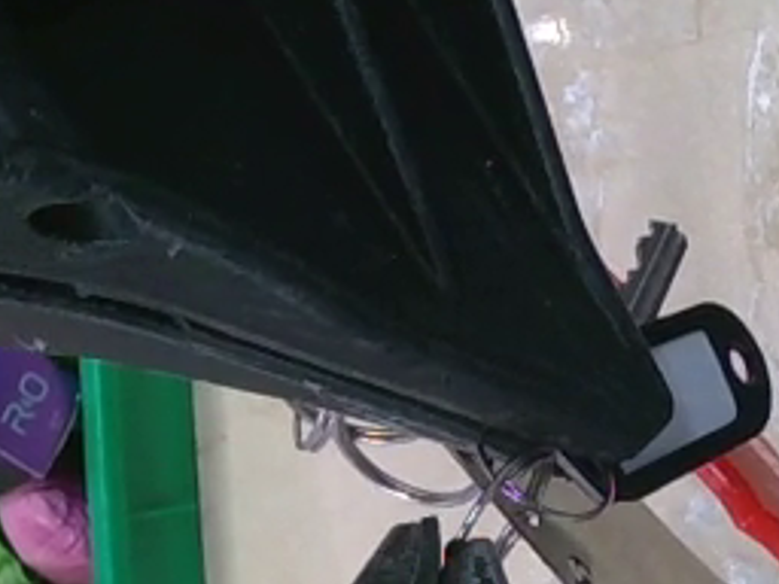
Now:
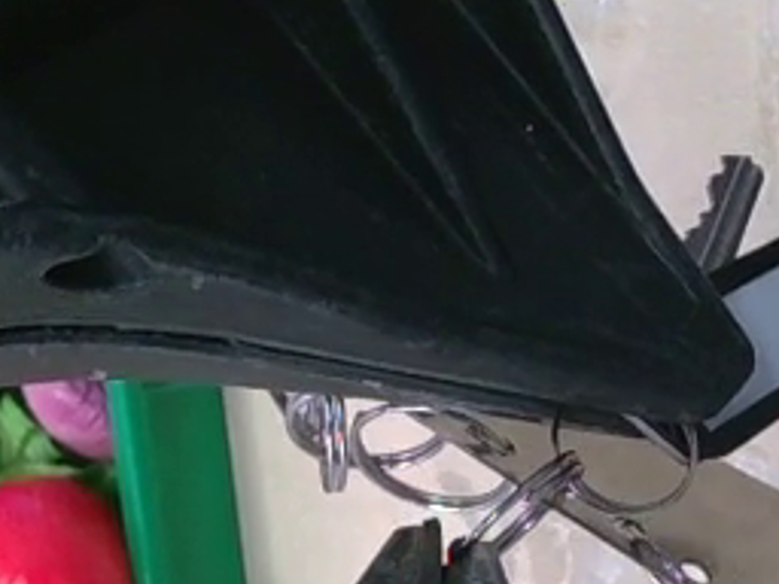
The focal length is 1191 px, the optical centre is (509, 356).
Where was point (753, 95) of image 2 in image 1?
[738, 218]
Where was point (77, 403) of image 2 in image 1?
[57, 526]
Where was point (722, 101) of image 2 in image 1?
[708, 224]
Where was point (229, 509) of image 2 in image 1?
out of view
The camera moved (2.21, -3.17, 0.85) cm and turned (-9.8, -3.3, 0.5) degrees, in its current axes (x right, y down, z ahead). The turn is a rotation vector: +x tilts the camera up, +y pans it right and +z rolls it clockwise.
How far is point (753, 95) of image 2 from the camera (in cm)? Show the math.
Match in image 1: (738, 218)
Lens distortion: small
Corrected for the turn = (738, 218) rotated by (9.8, 3.3, -0.5) degrees = (818, -1)
Disparity in y = -1 - 95 = -96 px
Pixels from centre = -1 - 356 = -357 px
Depth = (focal length × move down - pixels from centre × move ahead) / disparity = (1191 × (-3.17) - (-357) × 0.85) / (-96) = (-3775.47 - (-303.45)) / (-96) = -3472.02 / (-96) = 36.2 cm
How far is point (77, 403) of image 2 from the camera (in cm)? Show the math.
Match in image 1: (57, 526)
Lens distortion: small
Corrected for the turn = (57, 526) rotated by (9.8, 3.3, -0.5) degrees = (139, 323)
Disparity in y = 323 - 403 = -80 px
Pixels from centre = 323 - 356 = -33 px
Depth = (focal length × move down - pixels from centre × move ahead) / disparity = (1191 × (-3.17) - (-33) × 0.85) / (-80) = (-3775.47 - (-28.05)) / (-80) = -3747.42 / (-80) = 46.8 cm
